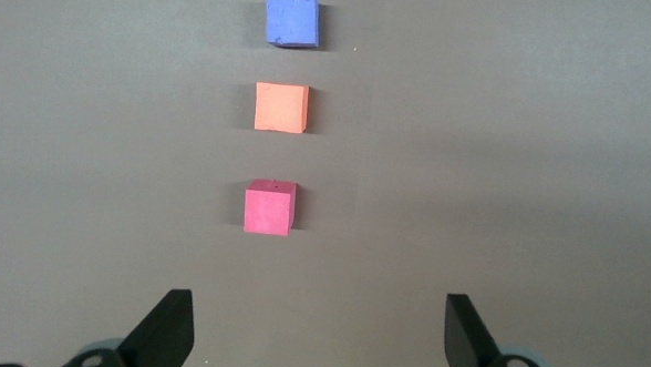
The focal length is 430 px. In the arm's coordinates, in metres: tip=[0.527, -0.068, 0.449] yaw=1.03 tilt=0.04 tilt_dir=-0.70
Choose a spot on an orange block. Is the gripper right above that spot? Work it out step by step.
Orange block: pixel (283, 106)
Spot straight below the gripper: (341, 158)
Error right in the image: about -0.070 m
Error up in the image: about 0.076 m
Image right, in the arm's axes = (cos(yaw), sin(yaw)) = (cos(1.03), sin(1.03)) = (0.515, 0.857)
Image up, in the arm's axes = (-sin(yaw), cos(yaw)) = (-0.857, 0.515)
Move = error right * image right + error up * image up = -0.070 * (0.515, 0.857) + 0.076 * (-0.857, 0.515) = (-0.101, -0.021) m
New position = tip + move = (0.527, -0.068) + (-0.101, -0.021) = (0.426, -0.089) m
Distance to move = sqrt((-0.101)^2 + (-0.021)^2) = 0.103 m
Lined up (within 0.02 m)? 0.103 >= 0.02, so no
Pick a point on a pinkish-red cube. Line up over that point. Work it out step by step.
Pinkish-red cube: pixel (270, 207)
Spot straight below the gripper: (341, 158)
Error right in the image: about -0.094 m
Error up in the image: about -0.057 m
Image right, in the arm's axes = (cos(yaw), sin(yaw)) = (cos(1.03), sin(1.03)) = (0.515, 0.857)
Image up, in the arm's axes = (-sin(yaw), cos(yaw)) = (-0.857, 0.515)
Move = error right * image right + error up * image up = -0.094 * (0.515, 0.857) + (-0.057) * (-0.857, 0.515) = (0.000, -0.110) m
New position = tip + move = (0.527, -0.068) + (0.000, -0.110) = (0.527, -0.178) m
Distance to move = sqrt(0.000^2 + (-0.110)^2) = 0.110 m
Lined up to begin with (within 0.02 m)? 0.110 >= 0.02, so no
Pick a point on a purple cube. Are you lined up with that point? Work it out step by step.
Purple cube: pixel (291, 20)
Spot straight below the gripper: (341, 158)
Error right in the image: about -0.056 m
Error up in the image: about 0.181 m
Image right, in the arm's axes = (cos(yaw), sin(yaw)) = (cos(1.03), sin(1.03)) = (0.515, 0.857)
Image up, in the arm's axes = (-sin(yaw), cos(yaw)) = (-0.857, 0.515)
Move = error right * image right + error up * image up = -0.056 * (0.515, 0.857) + 0.181 * (-0.857, 0.515) = (-0.184, 0.045) m
New position = tip + move = (0.527, -0.068) + (-0.184, 0.045) = (0.343, -0.023) m
Distance to move = sqrt((-0.184)^2 + 0.045^2) = 0.189 m
Lined up (within 0.02 m)? 0.189 >= 0.02, so no
